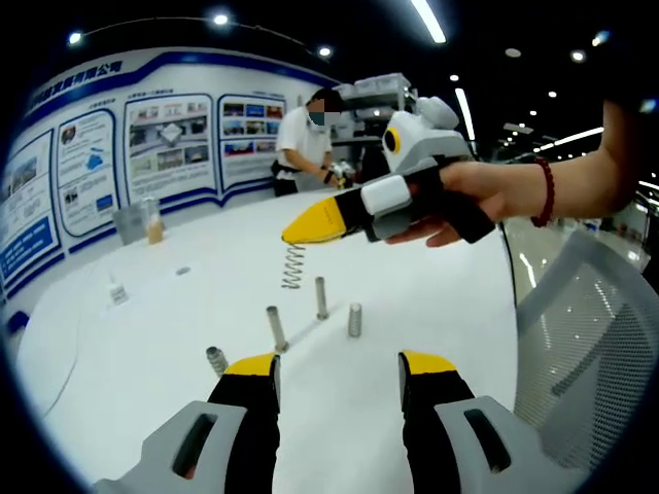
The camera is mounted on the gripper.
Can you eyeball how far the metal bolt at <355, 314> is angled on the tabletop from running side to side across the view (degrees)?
84
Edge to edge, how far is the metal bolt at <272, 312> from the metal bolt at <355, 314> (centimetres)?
7.3
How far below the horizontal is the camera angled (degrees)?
22
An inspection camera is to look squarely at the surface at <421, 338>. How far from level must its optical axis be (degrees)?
90
